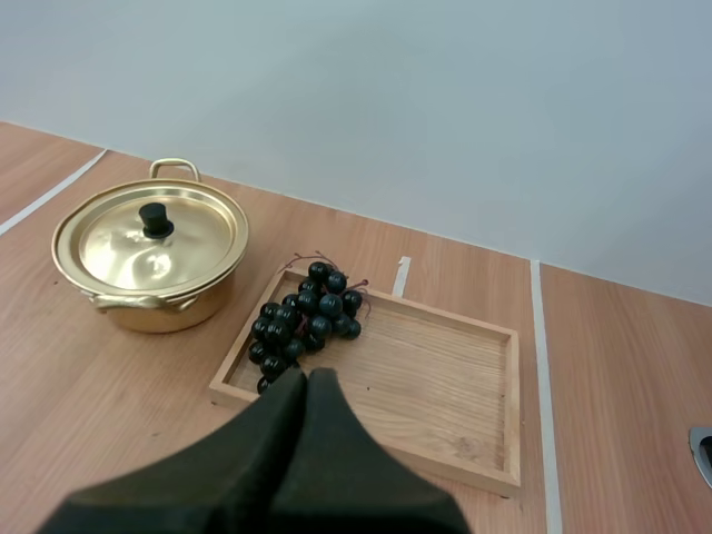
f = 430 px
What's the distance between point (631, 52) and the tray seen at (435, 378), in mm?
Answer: ~348 mm
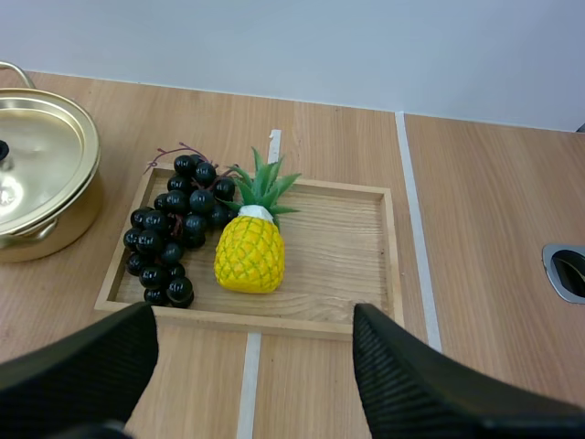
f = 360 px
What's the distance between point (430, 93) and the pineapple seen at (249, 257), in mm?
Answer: ~336 mm
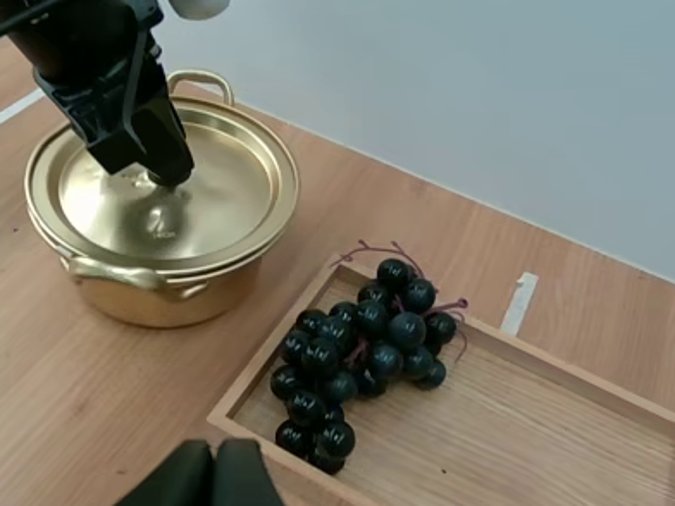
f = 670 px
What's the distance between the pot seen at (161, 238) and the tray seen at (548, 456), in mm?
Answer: ~262 mm
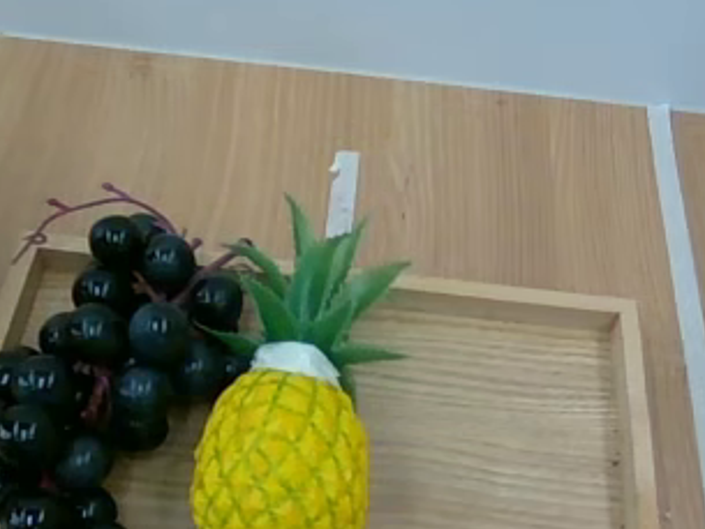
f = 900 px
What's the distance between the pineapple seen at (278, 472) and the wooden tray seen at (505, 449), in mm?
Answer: ~110 mm
